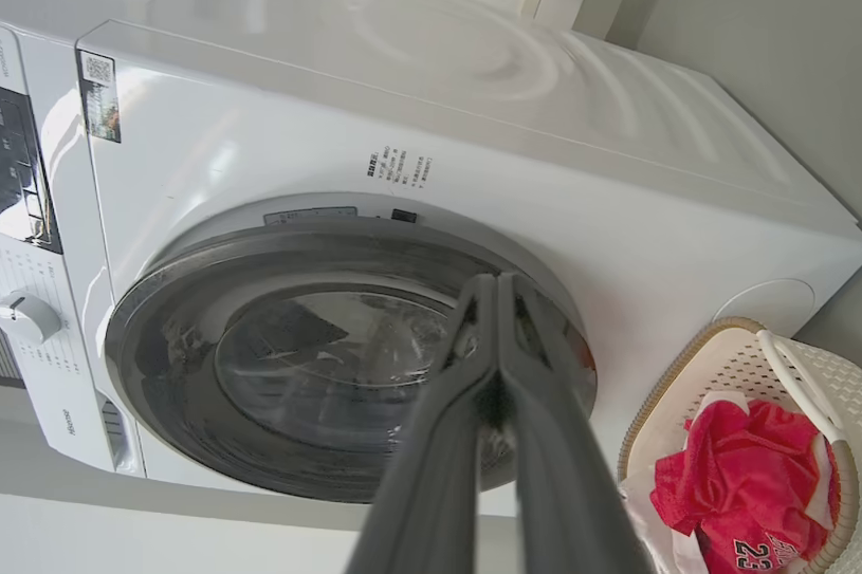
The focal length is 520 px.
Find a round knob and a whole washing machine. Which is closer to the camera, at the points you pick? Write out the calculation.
Round knob: at (22, 314), depth ≈ 46.6 cm
Whole washing machine: at (267, 140), depth ≈ 38.5 cm
Depths: 38.5 < 46.6
Closer to the camera: whole washing machine
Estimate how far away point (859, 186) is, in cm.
52.7
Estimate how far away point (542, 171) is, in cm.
40.8
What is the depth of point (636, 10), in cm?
107.0
